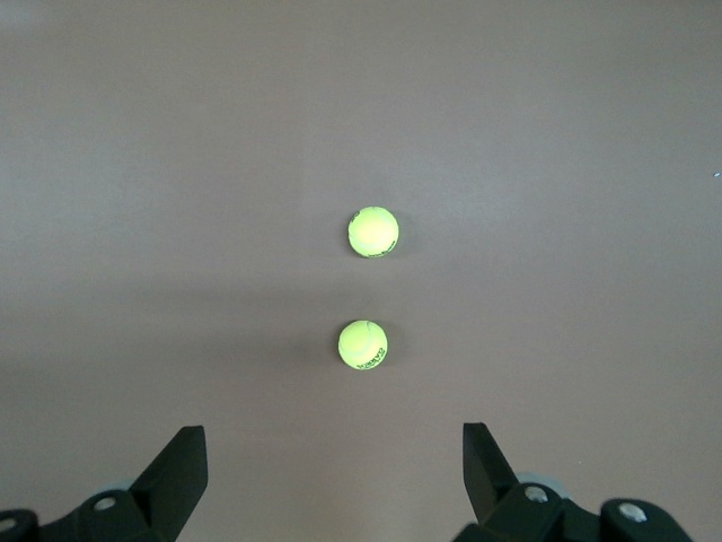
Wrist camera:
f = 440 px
### If I'm looking through this camera, how far away is the point at (467, 45)?
[a] 35.0 cm [b] 58.8 cm
b

### What's the depth of the point at (554, 498) in this frame?
[a] 4.3 cm [b] 6.6 cm [c] 10.2 cm [d] 15.8 cm
c

### How far away does the point at (291, 395) sit from the point where this was shot?
[a] 128.4 cm [b] 64.2 cm
b

### Give the depth of the point at (310, 228) relative to the camera.
[a] 61.8 cm [b] 31.4 cm
a

### Quick one: depth of the point at (595, 346)?
[a] 62.7 cm [b] 130.7 cm [c] 567.1 cm [d] 272.3 cm
a

